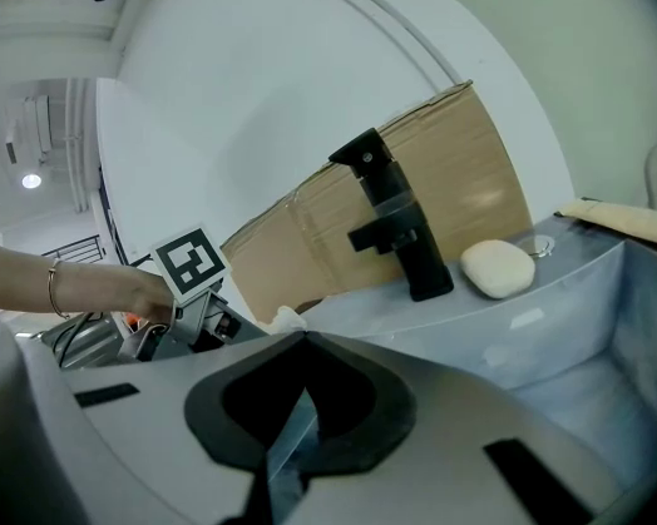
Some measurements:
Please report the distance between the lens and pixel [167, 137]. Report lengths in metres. 0.441 m
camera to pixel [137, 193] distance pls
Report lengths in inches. 28.1 in
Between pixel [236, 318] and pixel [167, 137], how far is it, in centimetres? 72.2 cm
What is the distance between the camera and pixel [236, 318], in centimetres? 18.5 cm
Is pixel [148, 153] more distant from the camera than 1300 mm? no
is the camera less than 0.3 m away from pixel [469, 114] yes
